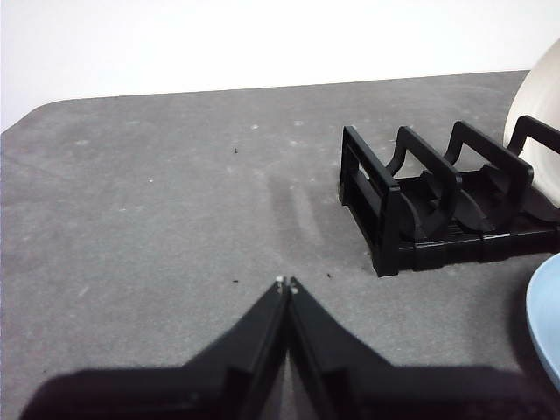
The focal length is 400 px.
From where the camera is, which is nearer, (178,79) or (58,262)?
(58,262)

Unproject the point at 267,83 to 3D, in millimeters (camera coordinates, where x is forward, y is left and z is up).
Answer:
(766, 37, 245)

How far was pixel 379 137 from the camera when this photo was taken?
21.22 inches

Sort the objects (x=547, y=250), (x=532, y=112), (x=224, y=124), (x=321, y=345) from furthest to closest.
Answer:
(x=224, y=124) > (x=532, y=112) > (x=547, y=250) > (x=321, y=345)

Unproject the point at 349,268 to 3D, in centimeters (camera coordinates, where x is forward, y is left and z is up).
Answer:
(31.8, -5.0, -4.6)

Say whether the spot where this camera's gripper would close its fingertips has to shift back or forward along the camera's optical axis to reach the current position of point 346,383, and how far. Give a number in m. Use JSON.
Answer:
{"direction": "back", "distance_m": 0.075}

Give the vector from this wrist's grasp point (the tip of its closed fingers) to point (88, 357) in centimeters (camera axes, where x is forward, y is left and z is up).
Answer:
(11.8, 12.4, -6.5)

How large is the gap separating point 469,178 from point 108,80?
0.63 meters

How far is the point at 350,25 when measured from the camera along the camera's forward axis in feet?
2.40

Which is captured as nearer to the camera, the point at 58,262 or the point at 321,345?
the point at 321,345

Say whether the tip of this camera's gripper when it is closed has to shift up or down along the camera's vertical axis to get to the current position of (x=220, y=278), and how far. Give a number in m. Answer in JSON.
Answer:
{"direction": "down", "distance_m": 0.026}

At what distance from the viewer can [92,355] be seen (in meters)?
0.25

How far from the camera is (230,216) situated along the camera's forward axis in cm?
38.3

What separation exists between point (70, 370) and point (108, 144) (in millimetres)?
365

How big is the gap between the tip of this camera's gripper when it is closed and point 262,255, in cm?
20.0

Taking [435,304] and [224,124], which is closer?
[435,304]

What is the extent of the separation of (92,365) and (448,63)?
2.633 ft

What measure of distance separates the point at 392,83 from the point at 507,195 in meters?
0.50

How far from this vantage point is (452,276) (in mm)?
308

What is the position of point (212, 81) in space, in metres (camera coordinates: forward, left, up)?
(0.749, 0.140, 0.243)

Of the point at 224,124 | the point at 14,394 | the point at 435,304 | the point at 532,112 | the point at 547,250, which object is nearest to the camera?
the point at 14,394

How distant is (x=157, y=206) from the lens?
40.1cm

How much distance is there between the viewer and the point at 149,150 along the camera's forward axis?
51.7 cm

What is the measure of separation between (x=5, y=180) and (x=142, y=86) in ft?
1.14

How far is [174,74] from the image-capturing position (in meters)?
0.73

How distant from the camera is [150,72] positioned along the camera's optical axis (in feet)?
2.38

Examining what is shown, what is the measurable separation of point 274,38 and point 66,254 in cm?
54.8
